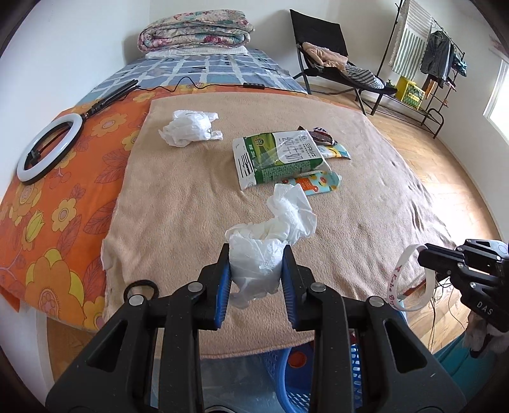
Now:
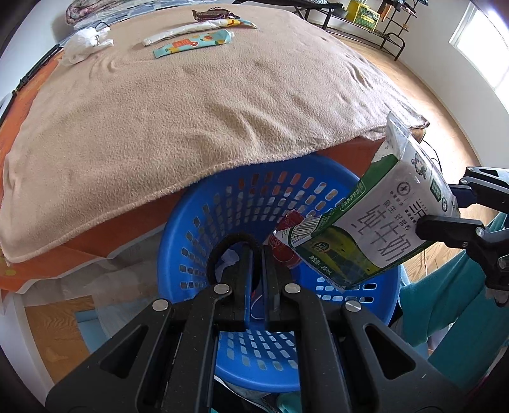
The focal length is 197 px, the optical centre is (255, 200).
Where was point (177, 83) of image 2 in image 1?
[312, 247]
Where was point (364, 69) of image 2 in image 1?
[420, 206]
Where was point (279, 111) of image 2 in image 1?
[371, 280]
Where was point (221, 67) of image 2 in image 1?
[338, 231]
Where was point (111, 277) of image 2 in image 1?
hidden
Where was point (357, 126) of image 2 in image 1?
[408, 281]
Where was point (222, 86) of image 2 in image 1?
[342, 255]
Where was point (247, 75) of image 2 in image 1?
[354, 240]
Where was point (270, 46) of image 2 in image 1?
[364, 195]
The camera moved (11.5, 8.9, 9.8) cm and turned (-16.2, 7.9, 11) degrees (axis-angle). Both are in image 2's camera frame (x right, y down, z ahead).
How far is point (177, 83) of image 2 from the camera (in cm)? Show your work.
Match in image 1: (312, 247)
Lens distortion: too large to triangulate
Estimated depth ≈ 15.0 cm
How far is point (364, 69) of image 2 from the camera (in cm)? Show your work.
Match in image 1: (420, 206)
Lens distortion: too large to triangulate
Estimated depth ≈ 26.0 cm
